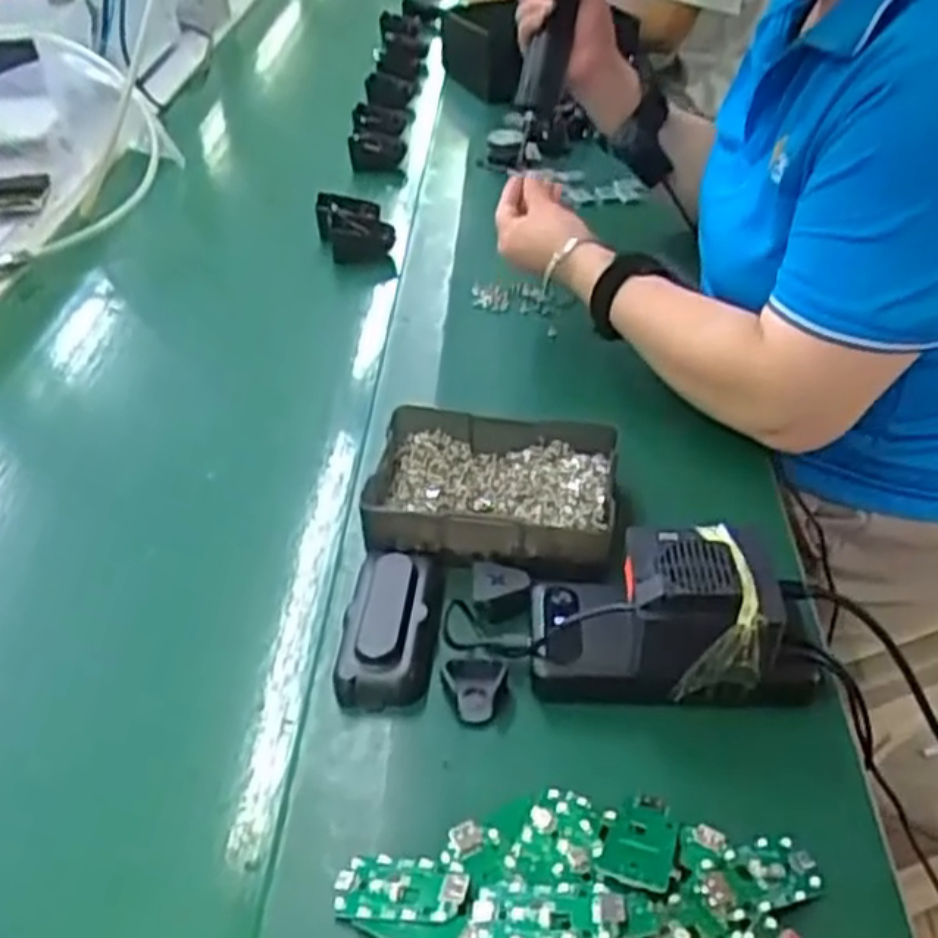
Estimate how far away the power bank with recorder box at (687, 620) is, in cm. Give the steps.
Edge pixels: (530, 618), (800, 613)
Physical size: about 15.0 cm
Size in the image = sqrt((800 - 530)^2 + (618 - 613)^2) = 270 px
Focal length: about 970 px
Distance from the camera = focal length * physical size / size in the image = 970 * 15.0 / 270 = 53.9 cm
